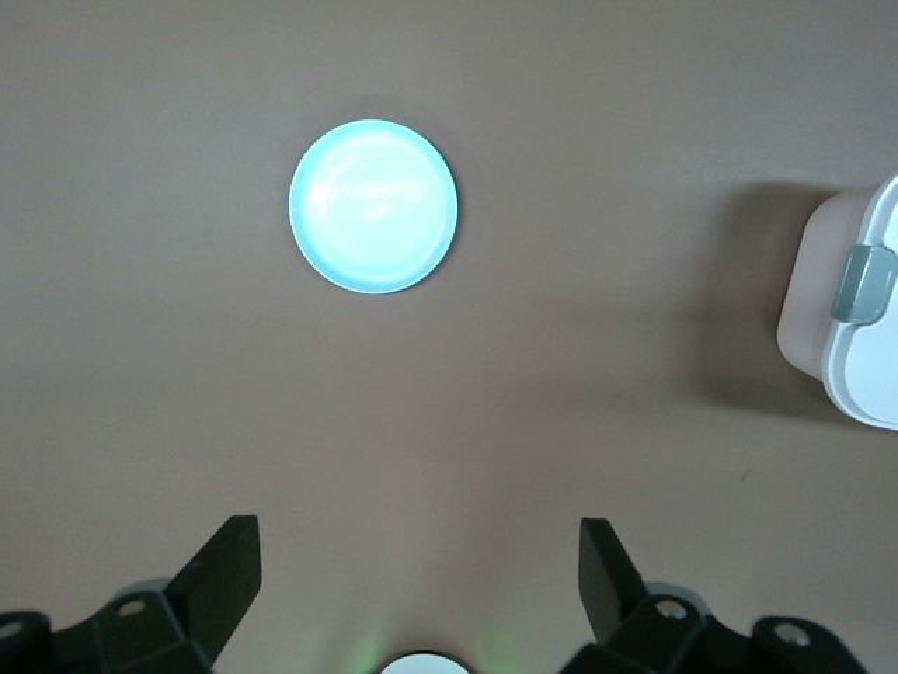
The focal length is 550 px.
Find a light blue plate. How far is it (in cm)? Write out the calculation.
Position in the image: (372, 190)
Edges: (373, 120), (373, 292)
Size in pixels = 292 - 120 = 172 px
Actual size ≈ 18.3 cm
Distance = focal length · actual size / size in pixels = 550 · 18.3 / 172 = 58.5 cm
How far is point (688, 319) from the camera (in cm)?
61.3
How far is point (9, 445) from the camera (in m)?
0.680
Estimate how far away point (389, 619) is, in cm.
70.4
